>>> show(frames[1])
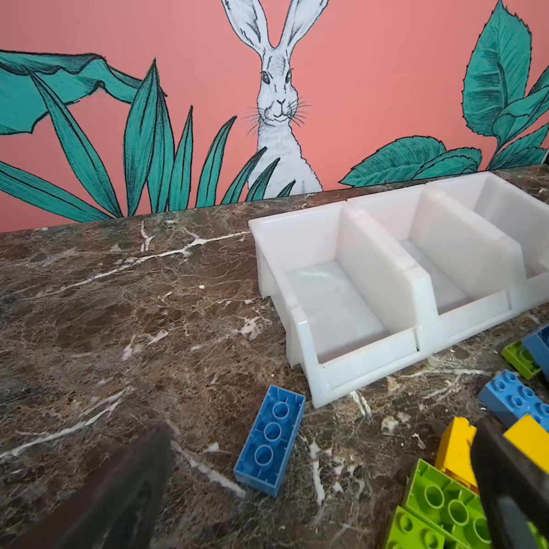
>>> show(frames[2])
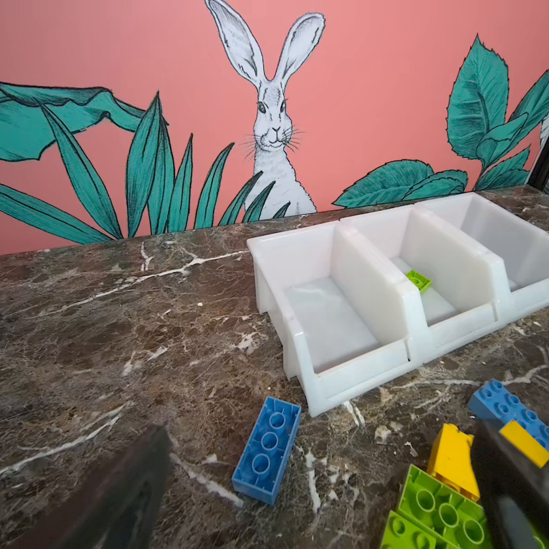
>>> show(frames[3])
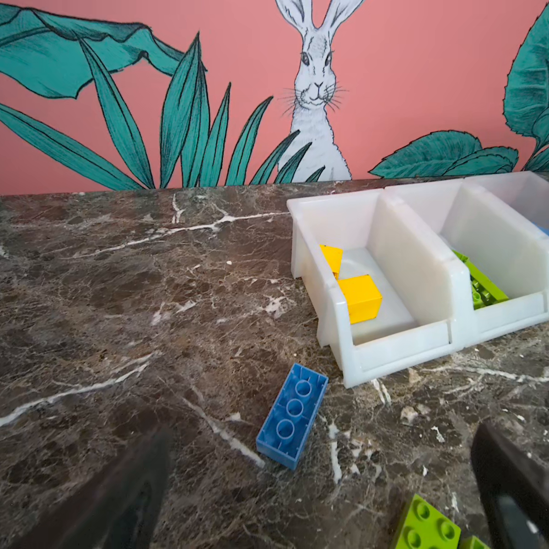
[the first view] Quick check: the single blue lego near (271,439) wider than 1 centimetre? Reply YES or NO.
YES
